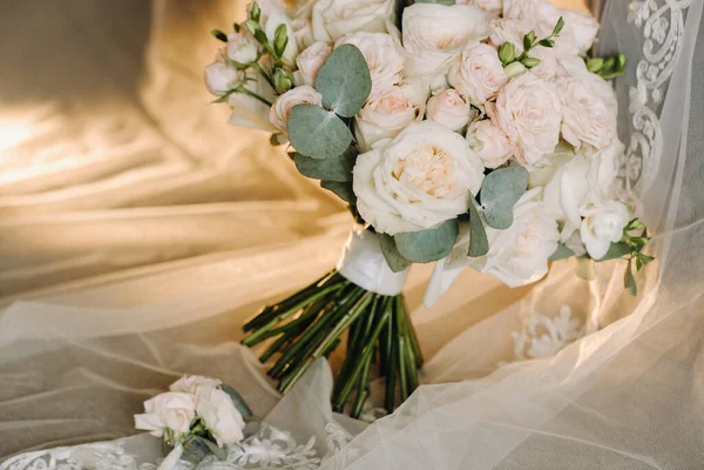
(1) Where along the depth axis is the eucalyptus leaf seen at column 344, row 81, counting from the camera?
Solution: about 30.1 in
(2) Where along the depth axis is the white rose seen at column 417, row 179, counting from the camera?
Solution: about 29.4 in
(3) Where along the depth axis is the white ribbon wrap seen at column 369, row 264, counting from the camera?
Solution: about 34.9 in
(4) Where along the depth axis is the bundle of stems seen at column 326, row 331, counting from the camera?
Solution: about 36.8 in
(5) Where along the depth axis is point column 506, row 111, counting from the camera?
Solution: about 29.8 in
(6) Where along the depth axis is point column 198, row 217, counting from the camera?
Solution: about 48.5 in
